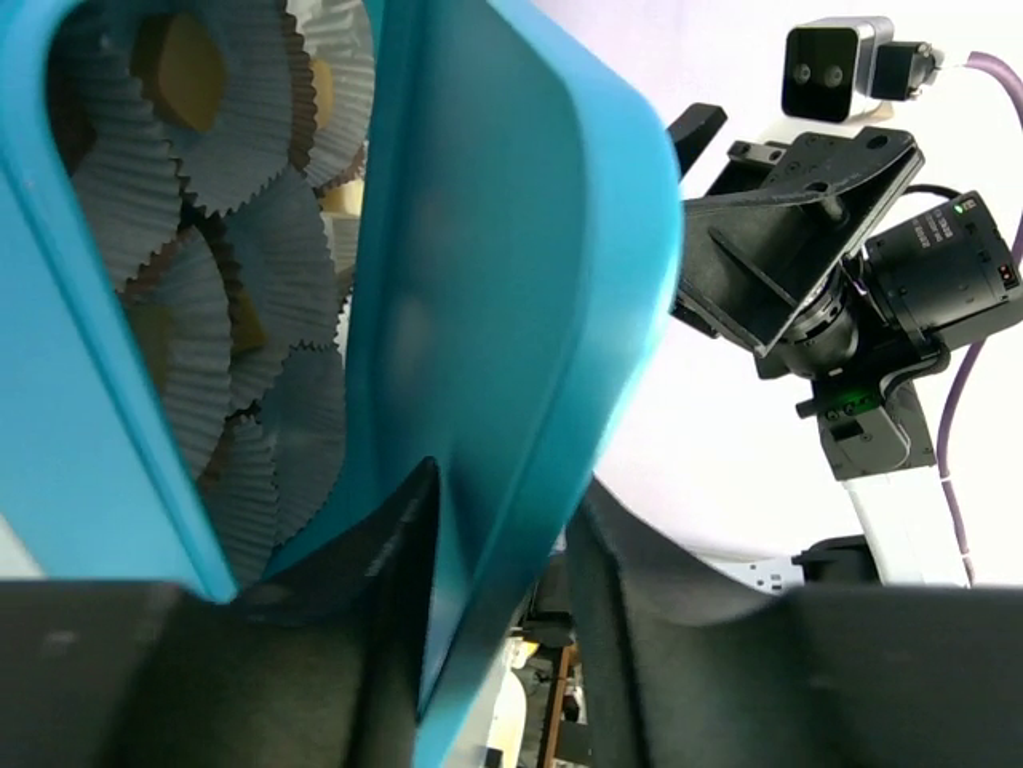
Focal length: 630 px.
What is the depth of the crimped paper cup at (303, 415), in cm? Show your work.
True size ≈ 6.8 cm
Opposite edges: (300, 347), (308, 520)
Size in the image = √((308 - 300)² + (520 - 347)²) = 173 px
Depth = focal length × true size / size in the image = 630 × 6.8 / 173 = 24.8 cm
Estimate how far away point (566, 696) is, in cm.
291.7
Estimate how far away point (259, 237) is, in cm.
22.0
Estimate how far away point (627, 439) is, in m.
0.918
